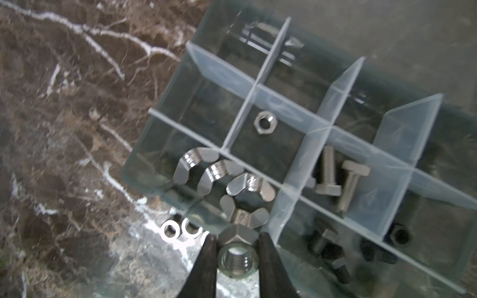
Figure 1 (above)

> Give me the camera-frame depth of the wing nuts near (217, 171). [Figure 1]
18.1 centimetres
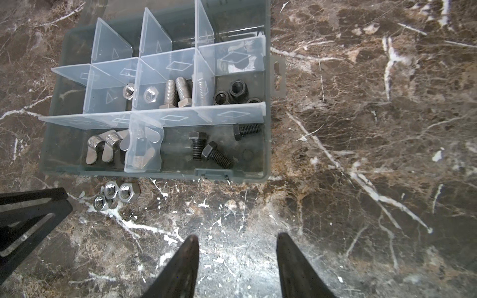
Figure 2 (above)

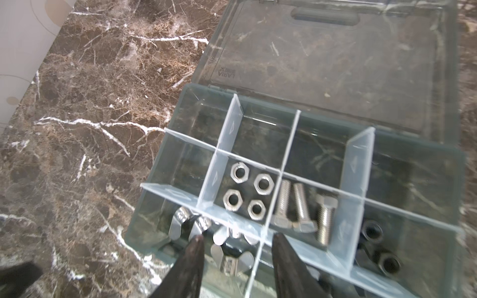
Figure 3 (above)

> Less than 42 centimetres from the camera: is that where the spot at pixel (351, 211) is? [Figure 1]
yep
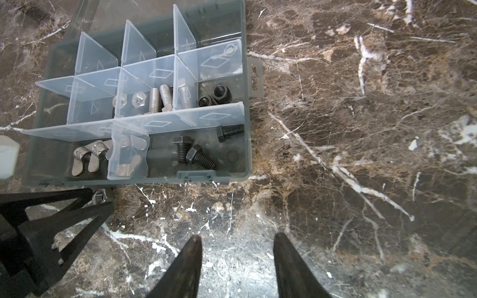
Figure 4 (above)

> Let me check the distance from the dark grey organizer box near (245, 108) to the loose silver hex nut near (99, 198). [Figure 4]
23.4 centimetres
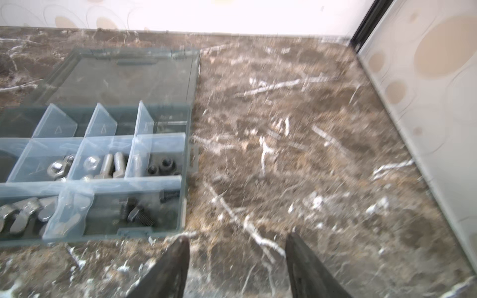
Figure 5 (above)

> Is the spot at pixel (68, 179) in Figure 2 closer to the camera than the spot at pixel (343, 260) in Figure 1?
nope
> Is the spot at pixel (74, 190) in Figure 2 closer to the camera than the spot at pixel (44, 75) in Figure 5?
yep
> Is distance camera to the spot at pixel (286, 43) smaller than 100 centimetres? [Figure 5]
yep
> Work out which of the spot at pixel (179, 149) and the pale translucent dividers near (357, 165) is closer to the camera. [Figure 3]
the pale translucent dividers near (357, 165)
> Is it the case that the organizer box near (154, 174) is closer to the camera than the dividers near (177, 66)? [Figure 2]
yep
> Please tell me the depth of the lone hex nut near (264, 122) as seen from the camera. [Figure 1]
20.0 centimetres
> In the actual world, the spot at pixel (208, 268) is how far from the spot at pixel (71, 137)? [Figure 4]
25.6 centimetres
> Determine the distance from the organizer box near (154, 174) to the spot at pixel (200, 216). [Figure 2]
7.5 centimetres
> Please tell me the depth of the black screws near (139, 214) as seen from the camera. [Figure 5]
23.8 centimetres
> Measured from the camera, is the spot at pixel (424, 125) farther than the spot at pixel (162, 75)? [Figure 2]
nope
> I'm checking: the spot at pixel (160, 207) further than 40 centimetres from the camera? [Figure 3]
nope
